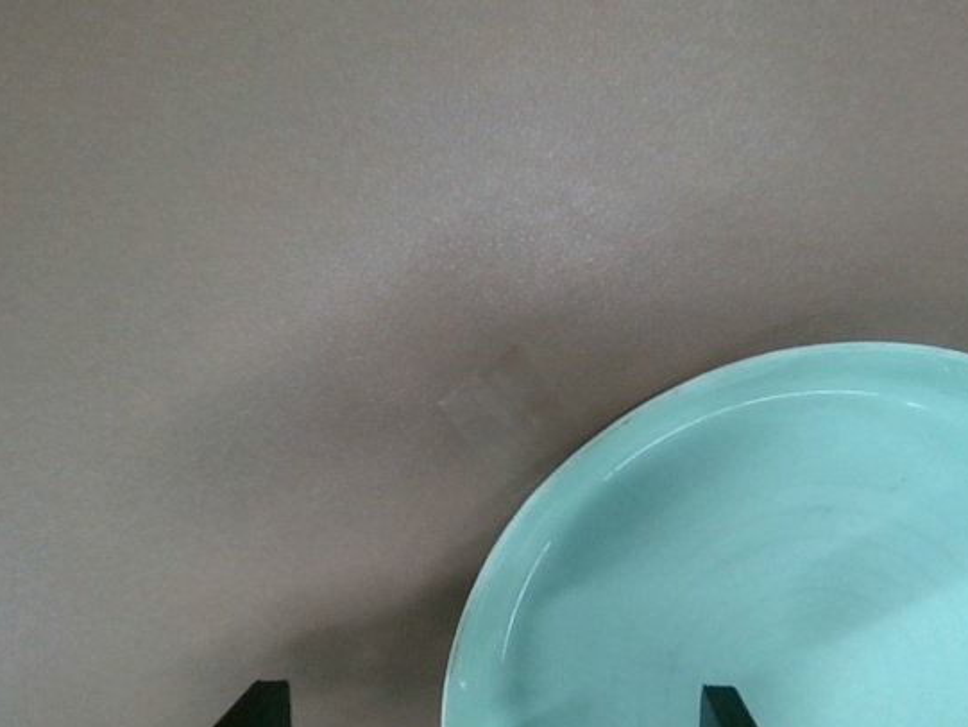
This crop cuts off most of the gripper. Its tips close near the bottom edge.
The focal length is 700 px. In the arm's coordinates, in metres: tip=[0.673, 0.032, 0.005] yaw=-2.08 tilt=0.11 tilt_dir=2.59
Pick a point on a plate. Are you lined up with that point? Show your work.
Plate: at (847, 532)
Where the gripper would land: (497, 693)
Error right in the picture: about 0.084 m
Error up in the picture: about 0.039 m
Picture right, in the arm's axes = (cos(yaw), sin(yaw)) = (cos(-2.08), sin(-2.08)) = (-0.487, -0.873)
Picture up, in the arm's axes = (-sin(yaw), cos(yaw)) = (0.873, -0.487)
Move = error right * picture right + error up * picture up = 0.084 * (-0.487, -0.873) + 0.039 * (0.873, -0.487) = (-0.007, -0.092) m
New position = tip + move = (0.673, 0.032) + (-0.007, -0.092) = (0.666, -0.060) m
Distance to move = sqrt((-0.007)^2 + (-0.092)^2) = 0.092 m
Lined up (within 0.02 m)? 0.092 >= 0.02, so no
